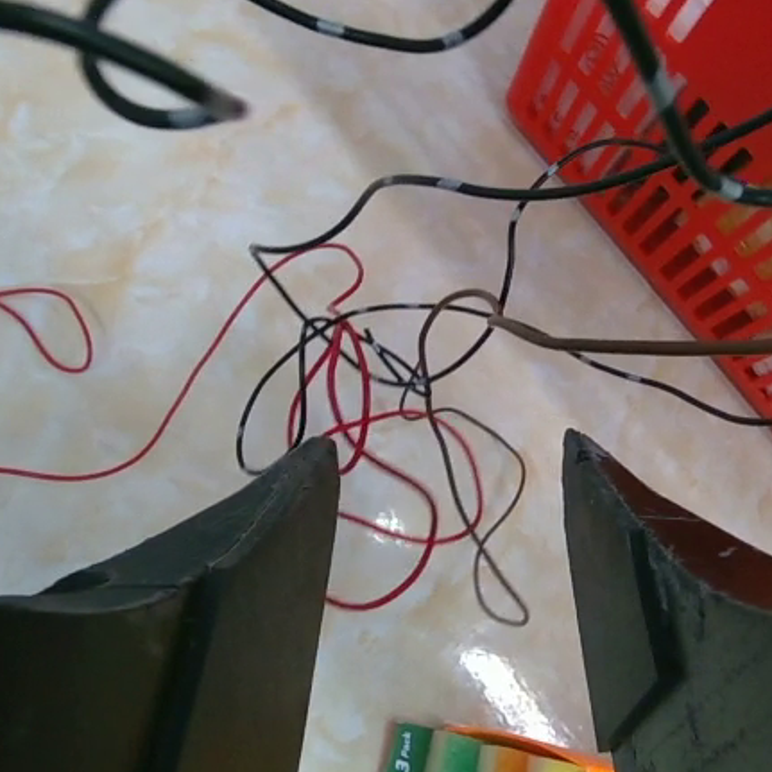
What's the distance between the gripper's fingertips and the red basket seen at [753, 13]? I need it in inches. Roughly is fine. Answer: 9 in
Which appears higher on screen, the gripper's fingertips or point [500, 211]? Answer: point [500, 211]
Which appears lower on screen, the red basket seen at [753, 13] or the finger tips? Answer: the finger tips
